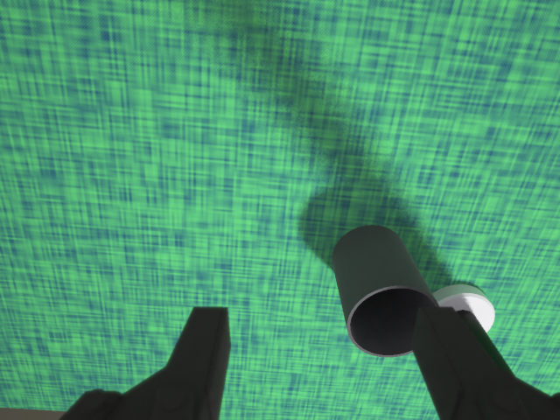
Input: Please identify which of the mug seen at <372, 272> and the surface at <37, 255> is nearest the camera. Format: JSON
Output: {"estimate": "mug seen at <372, 272>"}
Input: Check if the surface at <333, 338> is closer to camera than the surface at <257, 98>. Format: JSON
Output: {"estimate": false}
Input: If I drew a straight line from the mug seen at <372, 272> to the surface at <72, 367>, how long would it be, in millimeters? Roughly is fine. Format: JSON
Output: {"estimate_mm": 455}
Input: What's the extra depth of the surface at <72, 367> beyond the surface at <368, 227>, in millimeters? Roughly is fine. Format: JSON
Output: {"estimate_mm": 104}
Input: Please verify whether the lens is less than 720 millimetres from the surface at <52, 192>. Format: JSON
Output: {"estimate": true}
